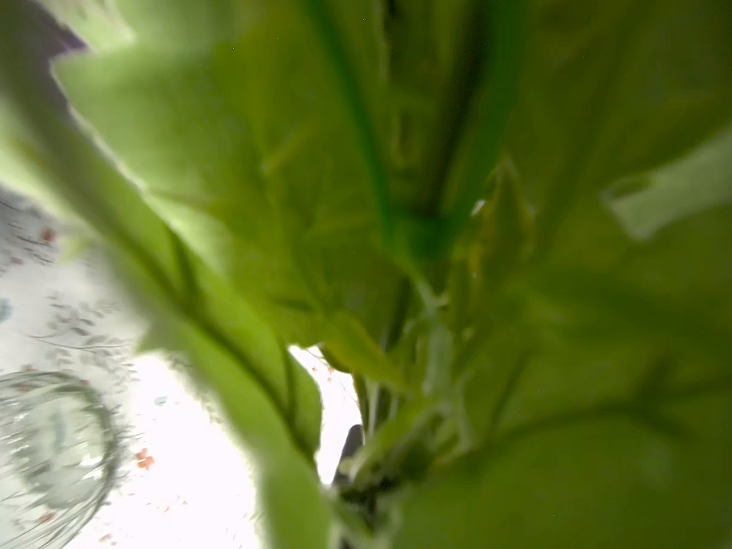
Prompt: Report the depth value at the spot at column 34, row 278.
Response: About 22.8 cm.

Prompt: Please tell me the depth of the spot at column 89, row 279 as seen from the camera.
Response: About 21.9 cm.

Prompt: Distance from the spot at column 78, row 267 to the spot at column 167, row 366?
Response: About 9.4 cm.

Prompt: how far the spot at column 89, row 279 from the spot at column 182, row 439
Response: About 12.2 cm.

Prompt: The spot at column 167, row 366 — depth?
Response: About 20.8 cm.

